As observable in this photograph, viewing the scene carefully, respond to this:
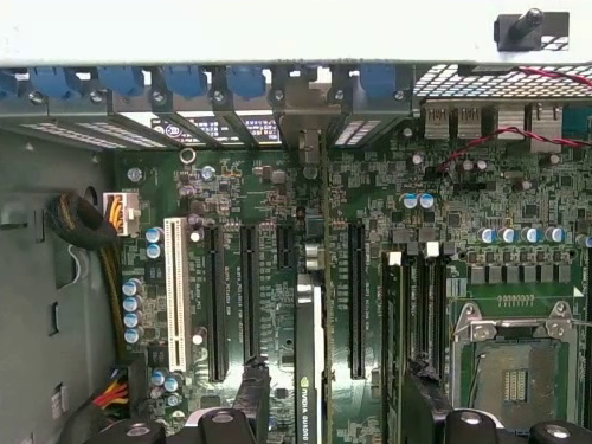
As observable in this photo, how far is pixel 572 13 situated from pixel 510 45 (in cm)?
1.8

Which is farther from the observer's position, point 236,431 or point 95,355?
point 95,355

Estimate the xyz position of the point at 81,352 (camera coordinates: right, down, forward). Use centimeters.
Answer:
(-10.9, 6.6, 23.8)

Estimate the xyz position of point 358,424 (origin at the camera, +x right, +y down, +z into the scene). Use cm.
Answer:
(3.7, 12.1, 27.4)

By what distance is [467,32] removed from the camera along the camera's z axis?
0.117 m

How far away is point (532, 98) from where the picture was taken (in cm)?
22.7

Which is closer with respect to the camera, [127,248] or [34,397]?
[34,397]

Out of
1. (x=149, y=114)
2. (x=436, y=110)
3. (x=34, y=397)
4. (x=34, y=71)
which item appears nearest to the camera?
(x=34, y=71)

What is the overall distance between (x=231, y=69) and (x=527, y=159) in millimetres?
197

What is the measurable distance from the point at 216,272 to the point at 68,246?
7.7 cm

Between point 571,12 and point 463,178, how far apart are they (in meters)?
0.154

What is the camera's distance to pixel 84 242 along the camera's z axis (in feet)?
0.696

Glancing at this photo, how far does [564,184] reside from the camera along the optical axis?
26.7 centimetres

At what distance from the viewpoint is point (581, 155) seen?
26.6 cm

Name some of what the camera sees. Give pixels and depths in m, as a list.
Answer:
- gpu (308, 400): 0.203 m
- motherboard (459, 239): 0.269 m

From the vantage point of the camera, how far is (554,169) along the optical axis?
0.267 meters

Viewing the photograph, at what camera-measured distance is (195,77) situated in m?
0.148

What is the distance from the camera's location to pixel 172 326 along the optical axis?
10.23 inches
